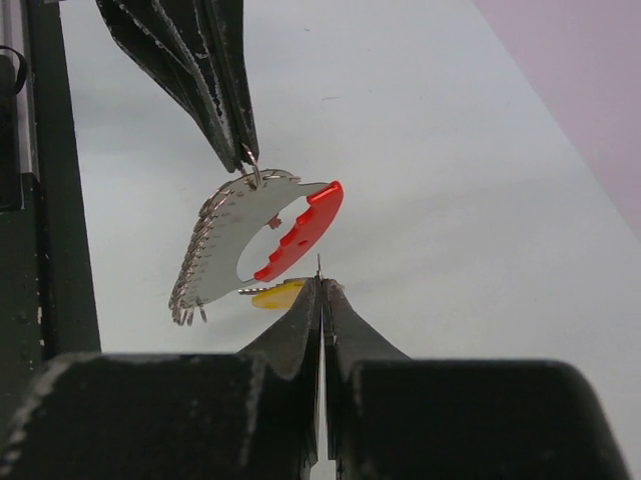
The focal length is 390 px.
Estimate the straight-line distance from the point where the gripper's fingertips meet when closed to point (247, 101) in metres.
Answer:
0.08

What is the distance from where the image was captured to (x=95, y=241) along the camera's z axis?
376 mm

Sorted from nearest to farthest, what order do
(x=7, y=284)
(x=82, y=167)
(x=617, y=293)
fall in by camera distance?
1. (x=7, y=284)
2. (x=82, y=167)
3. (x=617, y=293)

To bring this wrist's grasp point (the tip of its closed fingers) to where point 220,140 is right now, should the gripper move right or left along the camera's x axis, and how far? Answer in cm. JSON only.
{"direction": "left", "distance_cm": 4.0}

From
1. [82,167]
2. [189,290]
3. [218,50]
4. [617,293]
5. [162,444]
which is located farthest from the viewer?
[617,293]

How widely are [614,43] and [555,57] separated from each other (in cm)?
8.8

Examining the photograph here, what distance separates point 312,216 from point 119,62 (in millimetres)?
410

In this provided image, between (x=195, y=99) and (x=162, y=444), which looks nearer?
(x=162, y=444)

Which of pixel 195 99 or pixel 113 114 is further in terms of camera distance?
pixel 113 114

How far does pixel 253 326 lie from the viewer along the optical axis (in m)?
0.38

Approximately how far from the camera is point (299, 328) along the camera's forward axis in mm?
94

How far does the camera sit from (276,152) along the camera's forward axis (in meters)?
0.48

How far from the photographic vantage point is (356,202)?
474 mm

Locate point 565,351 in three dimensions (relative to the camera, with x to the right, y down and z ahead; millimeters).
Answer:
(281, 127, 454)

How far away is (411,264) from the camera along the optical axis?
454 mm

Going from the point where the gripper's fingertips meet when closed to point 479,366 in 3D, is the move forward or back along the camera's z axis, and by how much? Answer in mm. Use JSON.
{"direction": "back", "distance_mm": 116}

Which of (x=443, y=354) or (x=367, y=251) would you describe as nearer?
(x=443, y=354)

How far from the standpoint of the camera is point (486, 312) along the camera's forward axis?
1.479ft

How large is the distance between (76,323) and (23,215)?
0.393 ft

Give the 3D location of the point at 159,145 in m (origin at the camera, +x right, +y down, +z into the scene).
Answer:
(-0.187, -0.110, 0.440)

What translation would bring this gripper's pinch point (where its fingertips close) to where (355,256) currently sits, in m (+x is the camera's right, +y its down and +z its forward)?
(0.035, -0.002, 0.291)

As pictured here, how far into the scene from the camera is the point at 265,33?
56.5 cm

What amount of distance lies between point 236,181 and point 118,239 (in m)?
0.27

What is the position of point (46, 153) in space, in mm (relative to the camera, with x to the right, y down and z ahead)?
(-293, -94, 407)

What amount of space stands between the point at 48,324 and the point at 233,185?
0.28 meters

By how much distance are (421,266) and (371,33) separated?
406mm

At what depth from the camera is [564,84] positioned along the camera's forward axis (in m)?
0.62
